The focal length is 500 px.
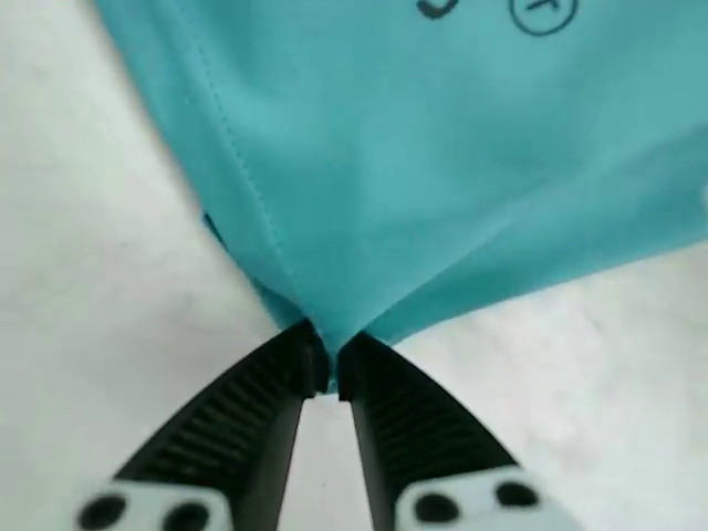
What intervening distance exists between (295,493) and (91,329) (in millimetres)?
74

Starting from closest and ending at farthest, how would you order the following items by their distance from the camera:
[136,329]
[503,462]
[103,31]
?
[503,462]
[103,31]
[136,329]

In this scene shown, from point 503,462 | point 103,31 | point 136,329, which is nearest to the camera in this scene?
point 503,462

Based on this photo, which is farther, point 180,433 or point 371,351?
point 371,351

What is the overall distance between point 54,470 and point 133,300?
0.064m

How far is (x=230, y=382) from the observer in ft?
0.337

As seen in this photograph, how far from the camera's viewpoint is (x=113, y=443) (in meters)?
0.142

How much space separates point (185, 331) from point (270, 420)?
4.4cm

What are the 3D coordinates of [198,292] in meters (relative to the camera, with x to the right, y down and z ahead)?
(-0.039, 0.006, 0.125)

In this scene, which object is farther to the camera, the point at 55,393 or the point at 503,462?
the point at 55,393

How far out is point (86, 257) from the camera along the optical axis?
0.122 meters

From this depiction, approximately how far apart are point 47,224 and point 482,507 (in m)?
0.113

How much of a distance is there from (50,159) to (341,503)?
0.120m

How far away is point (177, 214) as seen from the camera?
0.120 meters

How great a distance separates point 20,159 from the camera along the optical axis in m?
0.115

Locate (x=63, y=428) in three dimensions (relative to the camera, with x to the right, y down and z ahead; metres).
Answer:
(-0.081, 0.045, 0.141)

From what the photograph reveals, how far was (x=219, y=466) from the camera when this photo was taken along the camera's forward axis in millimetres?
84

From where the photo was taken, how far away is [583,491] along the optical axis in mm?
143

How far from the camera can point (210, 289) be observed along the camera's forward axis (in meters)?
0.126

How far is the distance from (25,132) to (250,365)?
0.073 meters

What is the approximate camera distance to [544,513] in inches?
2.90

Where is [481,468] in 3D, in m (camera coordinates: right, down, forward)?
(0.021, 0.034, 0.084)

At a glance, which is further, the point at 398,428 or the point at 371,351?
the point at 371,351
